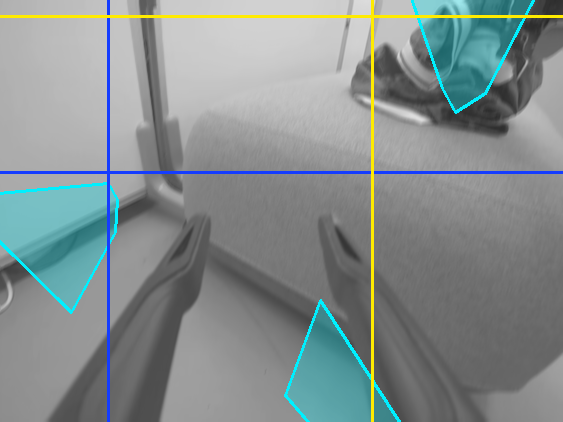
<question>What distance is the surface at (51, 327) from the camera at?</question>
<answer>0.466 m</answer>
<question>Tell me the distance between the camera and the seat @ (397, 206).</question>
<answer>0.298 m</answer>
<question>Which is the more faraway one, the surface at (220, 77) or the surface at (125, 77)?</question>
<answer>the surface at (220, 77)</answer>
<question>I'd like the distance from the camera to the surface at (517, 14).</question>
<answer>0.261 m</answer>
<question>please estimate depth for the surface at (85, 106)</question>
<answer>0.513 m</answer>
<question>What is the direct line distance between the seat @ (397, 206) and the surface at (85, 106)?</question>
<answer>0.566 m</answer>
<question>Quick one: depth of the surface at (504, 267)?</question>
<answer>0.262 m</answer>
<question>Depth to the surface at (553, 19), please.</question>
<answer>0.245 m</answer>
